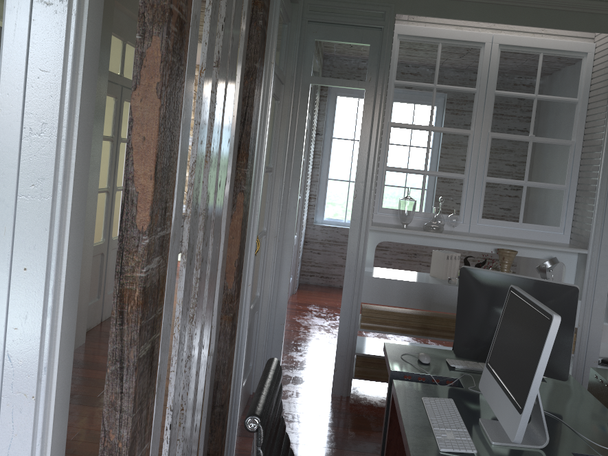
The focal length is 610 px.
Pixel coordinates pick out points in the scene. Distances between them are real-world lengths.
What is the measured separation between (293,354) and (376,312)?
1130 millimetres

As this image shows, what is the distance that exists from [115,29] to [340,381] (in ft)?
10.8

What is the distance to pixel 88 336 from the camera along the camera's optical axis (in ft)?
16.5

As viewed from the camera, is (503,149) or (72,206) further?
(503,149)

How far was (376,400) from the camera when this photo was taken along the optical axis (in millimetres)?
4304

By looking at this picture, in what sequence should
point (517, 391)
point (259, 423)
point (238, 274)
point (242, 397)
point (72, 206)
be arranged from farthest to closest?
point (242, 397) > point (238, 274) > point (517, 391) > point (72, 206) > point (259, 423)

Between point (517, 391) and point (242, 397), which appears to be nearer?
point (517, 391)

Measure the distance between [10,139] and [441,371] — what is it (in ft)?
6.53

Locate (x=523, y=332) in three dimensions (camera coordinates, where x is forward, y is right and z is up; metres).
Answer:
(2.04, 0.73, -0.35)

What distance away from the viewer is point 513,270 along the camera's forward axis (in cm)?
790

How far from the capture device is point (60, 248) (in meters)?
1.65

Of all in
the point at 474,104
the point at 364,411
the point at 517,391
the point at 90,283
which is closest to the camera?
the point at 517,391

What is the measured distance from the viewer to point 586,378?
420 centimetres

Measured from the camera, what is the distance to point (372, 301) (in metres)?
4.25

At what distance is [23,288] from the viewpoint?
164cm

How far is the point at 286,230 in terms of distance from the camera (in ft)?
13.9

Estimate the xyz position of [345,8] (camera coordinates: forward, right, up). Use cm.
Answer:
(404, 28, 148)

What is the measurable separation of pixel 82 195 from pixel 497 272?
171cm

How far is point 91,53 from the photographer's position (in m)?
1.64

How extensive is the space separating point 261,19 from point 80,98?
44.7 inches

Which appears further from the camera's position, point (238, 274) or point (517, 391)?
point (238, 274)

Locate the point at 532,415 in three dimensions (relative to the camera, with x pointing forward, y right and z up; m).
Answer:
(2.19, 0.81, -0.67)

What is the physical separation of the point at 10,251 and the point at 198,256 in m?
0.61
